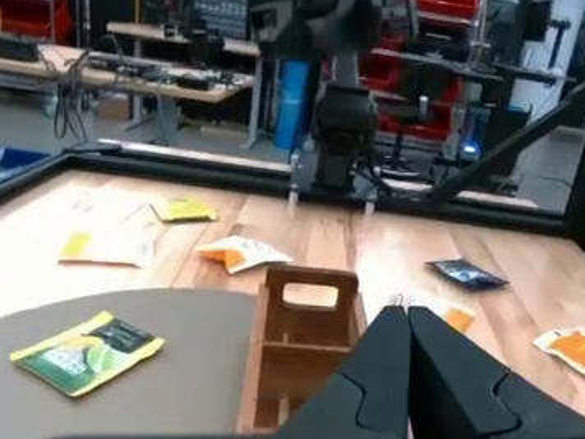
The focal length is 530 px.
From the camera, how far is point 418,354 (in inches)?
3.18

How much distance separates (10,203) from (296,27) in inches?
14.81

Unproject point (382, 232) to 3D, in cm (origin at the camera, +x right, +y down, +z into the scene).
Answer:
(11.7, 1.7, 68.1)

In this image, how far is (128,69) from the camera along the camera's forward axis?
2171 mm

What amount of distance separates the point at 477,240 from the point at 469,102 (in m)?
3.782

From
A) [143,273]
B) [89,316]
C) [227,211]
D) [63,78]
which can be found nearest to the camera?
[89,316]

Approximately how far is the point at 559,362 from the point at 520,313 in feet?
0.278

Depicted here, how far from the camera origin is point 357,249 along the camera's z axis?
2.047 feet

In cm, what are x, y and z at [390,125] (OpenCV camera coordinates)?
(80.9, -76.6, 433.3)

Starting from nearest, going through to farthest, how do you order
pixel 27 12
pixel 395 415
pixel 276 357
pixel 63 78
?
1. pixel 395 415
2. pixel 276 357
3. pixel 63 78
4. pixel 27 12

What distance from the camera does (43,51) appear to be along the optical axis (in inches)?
90.54

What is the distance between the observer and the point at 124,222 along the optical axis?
2.028 feet

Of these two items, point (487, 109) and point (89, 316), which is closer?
point (89, 316)

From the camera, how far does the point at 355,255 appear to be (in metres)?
0.603

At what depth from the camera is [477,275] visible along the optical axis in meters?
0.571

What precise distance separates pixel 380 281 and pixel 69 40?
4759mm

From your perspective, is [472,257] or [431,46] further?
[431,46]

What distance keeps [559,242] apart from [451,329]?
73.2cm

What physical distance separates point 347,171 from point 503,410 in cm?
70.3

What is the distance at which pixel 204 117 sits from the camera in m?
4.376

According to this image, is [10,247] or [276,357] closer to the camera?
[276,357]

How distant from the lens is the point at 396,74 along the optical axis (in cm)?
409.9

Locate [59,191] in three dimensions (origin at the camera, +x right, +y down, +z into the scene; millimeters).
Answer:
(-282, -33, 693)
